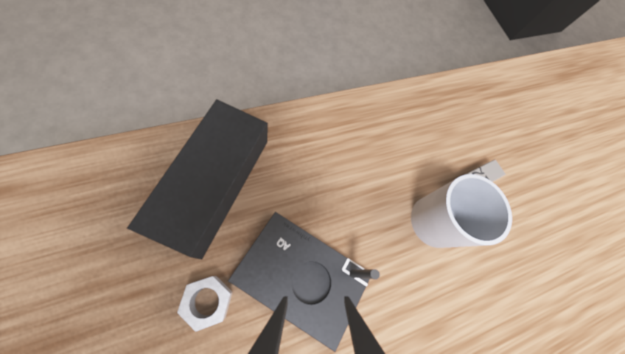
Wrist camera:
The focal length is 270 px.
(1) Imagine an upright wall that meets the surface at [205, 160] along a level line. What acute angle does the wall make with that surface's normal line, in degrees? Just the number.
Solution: 0
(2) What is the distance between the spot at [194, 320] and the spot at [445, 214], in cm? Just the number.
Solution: 20.2
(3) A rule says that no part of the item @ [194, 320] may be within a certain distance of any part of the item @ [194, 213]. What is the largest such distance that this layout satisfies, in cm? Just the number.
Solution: 1.6
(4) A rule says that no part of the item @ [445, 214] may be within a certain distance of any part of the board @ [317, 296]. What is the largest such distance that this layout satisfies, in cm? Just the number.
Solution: 6.1
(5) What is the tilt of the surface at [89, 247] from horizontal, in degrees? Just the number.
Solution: 0
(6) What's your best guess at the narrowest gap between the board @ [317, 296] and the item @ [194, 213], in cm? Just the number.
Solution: 2.8
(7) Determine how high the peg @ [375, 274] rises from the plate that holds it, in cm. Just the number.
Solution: 5.0
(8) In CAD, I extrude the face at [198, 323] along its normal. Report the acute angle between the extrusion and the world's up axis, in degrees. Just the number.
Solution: 1
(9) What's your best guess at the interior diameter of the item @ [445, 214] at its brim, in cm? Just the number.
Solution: 5.1
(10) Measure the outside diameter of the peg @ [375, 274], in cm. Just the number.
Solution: 0.7
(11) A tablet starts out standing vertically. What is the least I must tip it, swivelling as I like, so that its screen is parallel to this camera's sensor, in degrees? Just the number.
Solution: 68
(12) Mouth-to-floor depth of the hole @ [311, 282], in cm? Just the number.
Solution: 0.6
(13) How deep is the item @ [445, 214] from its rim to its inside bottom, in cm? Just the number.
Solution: 5.7
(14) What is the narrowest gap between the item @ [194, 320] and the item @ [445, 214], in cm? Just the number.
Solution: 17.2
